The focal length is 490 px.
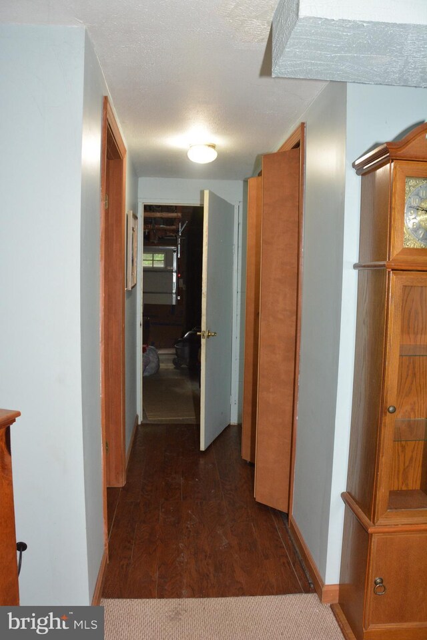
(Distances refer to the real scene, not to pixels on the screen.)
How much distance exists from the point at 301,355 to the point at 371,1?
5.57ft

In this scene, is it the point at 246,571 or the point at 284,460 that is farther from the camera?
the point at 284,460

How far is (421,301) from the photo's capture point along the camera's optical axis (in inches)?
73.2

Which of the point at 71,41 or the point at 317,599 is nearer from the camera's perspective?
the point at 71,41

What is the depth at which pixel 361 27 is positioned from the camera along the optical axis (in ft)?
4.63

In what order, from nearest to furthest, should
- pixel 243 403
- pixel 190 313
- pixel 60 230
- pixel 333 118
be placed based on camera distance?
pixel 60 230, pixel 333 118, pixel 243 403, pixel 190 313

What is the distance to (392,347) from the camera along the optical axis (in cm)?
176

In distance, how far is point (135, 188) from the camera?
436 centimetres

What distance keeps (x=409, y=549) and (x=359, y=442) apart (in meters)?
0.43

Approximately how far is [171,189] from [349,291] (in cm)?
302

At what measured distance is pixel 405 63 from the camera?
1660 mm

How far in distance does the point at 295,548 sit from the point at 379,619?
78 centimetres

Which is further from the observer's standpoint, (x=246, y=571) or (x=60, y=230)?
(x=246, y=571)

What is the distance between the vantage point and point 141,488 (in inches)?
131

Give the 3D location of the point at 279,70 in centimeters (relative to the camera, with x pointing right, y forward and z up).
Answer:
(23, 171, 88)

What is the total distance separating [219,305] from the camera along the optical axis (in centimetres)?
428

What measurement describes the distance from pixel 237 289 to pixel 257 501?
2188 millimetres

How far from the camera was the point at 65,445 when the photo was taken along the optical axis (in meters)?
1.84

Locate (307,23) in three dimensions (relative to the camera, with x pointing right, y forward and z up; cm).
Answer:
(27, 139, 85)

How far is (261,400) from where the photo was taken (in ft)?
9.96

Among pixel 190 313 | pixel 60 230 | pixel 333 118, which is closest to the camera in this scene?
pixel 60 230

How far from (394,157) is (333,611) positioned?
1.89 m

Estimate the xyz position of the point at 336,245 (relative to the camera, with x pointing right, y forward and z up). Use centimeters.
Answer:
(53, 211, 32)
